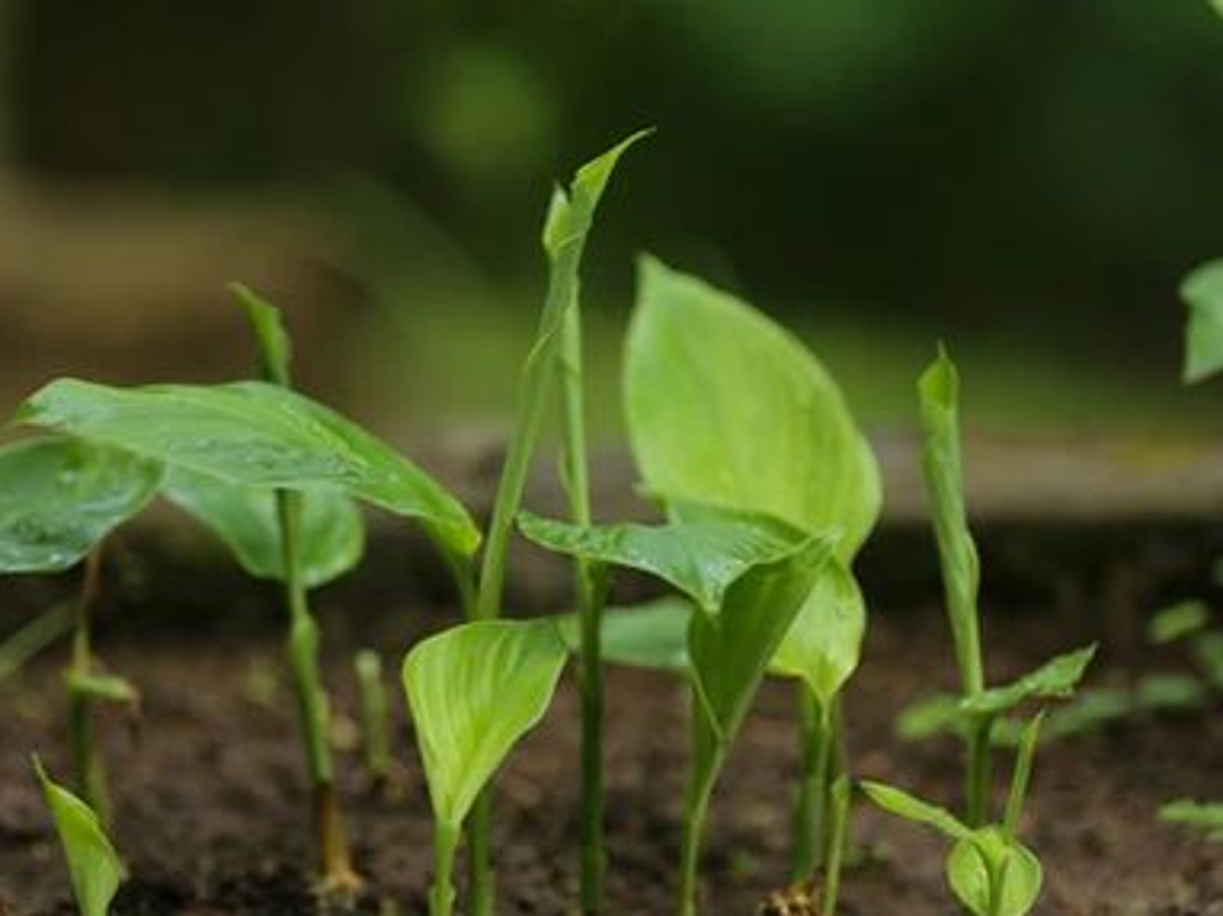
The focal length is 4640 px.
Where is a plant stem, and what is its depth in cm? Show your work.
Pixel: (312, 706)
Endpoints: (283, 491), (340, 888)
Size in pixels = √((340 − 283)² + (888 − 491)²) = 401 px
Actual size ≈ 10.6 cm
Distance from the camera = focal length × actual size / size in pixels = 4640 × 10.6 / 401 = 122.7 cm
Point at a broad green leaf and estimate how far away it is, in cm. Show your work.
Pixel: (254, 443)
Endpoints: (36, 392), (475, 526)
Size in pixels = √((475 − 36)² + (526 − 392)²) = 459 px
Actual size ≈ 10.5 cm
Distance from the camera = focal length × actual size / size in pixels = 4640 × 10.5 / 459 = 106.1 cm
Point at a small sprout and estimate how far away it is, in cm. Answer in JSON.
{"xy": [721, 629], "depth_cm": 108.0}
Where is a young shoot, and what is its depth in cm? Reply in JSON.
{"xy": [513, 478], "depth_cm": 107.7}
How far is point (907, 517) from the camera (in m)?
1.491
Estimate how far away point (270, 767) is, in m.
1.383
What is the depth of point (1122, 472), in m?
1.500
